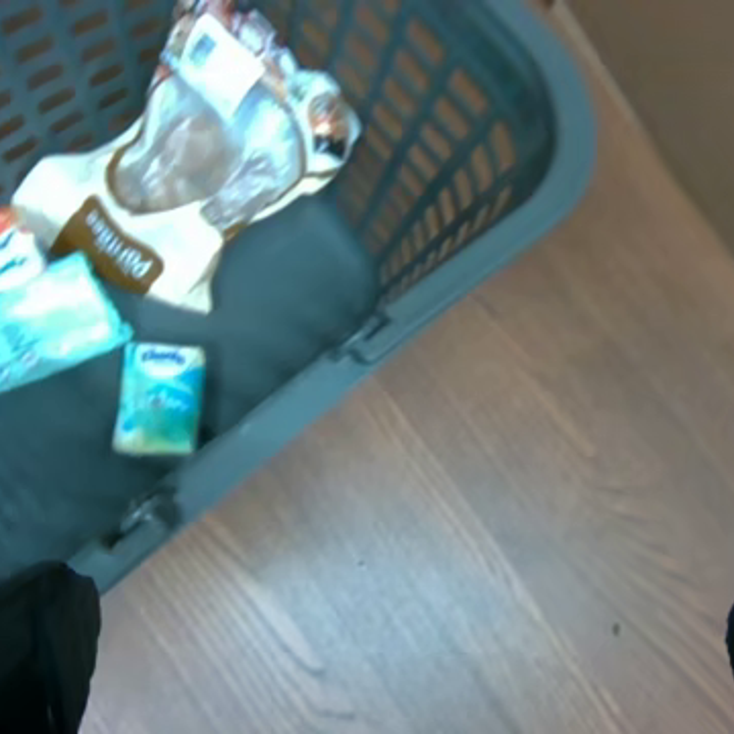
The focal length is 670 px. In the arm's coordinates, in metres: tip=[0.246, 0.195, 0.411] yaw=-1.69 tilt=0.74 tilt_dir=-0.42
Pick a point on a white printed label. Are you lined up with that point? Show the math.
White printed label: pixel (223, 68)
Where the gripper would land, going straight down: (249, 546)
Gap right in the picture ≈ -0.043 m
Gap up in the picture ≈ 0.289 m
Picture right, in the arm's axes = (cos(yaw), sin(yaw)) = (cos(-1.69), sin(-1.69)) = (-0.119, -0.993)
Picture up, in the arm's axes = (-sin(yaw), cos(yaw)) = (0.993, -0.119)
Move = gap right * picture right + gap up * picture up = -0.043 * (-0.119, -0.993) + 0.289 * (0.993, -0.119) = (0.292, 0.008) m
Target = tip + move = (0.246, 0.195) + (0.292, 0.008) = (0.538, 0.203) m
Distance to move = sqrt(0.292^2 + 0.008^2) = 0.292 m
Lined up (within 0.02 m)? 0.292 >= 0.02, so no
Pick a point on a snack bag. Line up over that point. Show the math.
Snack bag: pixel (241, 139)
Where the gripper would land, going straight down: (249, 546)
Gap right in the picture ≈ -0.028 m
Gap up in the picture ≈ 0.252 m
Picture right, in the arm's axes = (cos(yaw), sin(yaw)) = (cos(-1.69), sin(-1.69)) = (-0.119, -0.993)
Picture up, in the arm's axes = (-sin(yaw), cos(yaw)) = (0.993, -0.119)
Move = gap right * picture right + gap up * picture up = -0.028 * (-0.119, -0.993) + 0.252 * (0.993, -0.119) = (0.254, -0.002) m
Target = tip + move = (0.246, 0.195) + (0.254, -0.002) = (0.500, 0.193) m
Distance to move = sqrt(0.254^2 + (-0.002)^2) = 0.254 m
Lined up before the move (within 0.02 m)? 0.254 >= 0.02, so no
